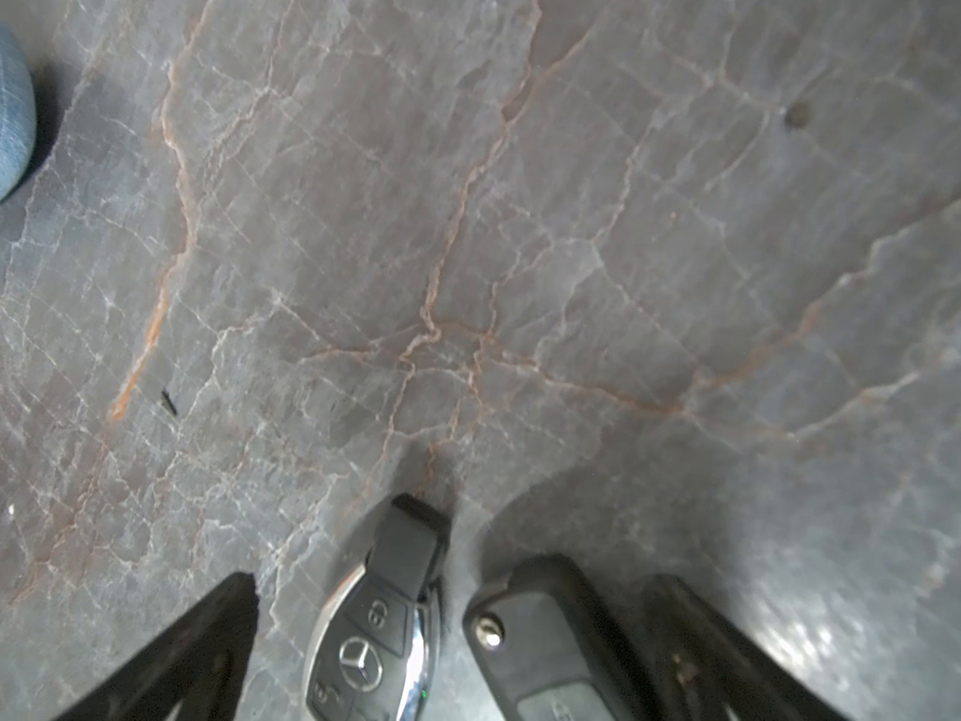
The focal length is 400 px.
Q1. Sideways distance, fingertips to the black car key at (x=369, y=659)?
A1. 2.3 cm to the left

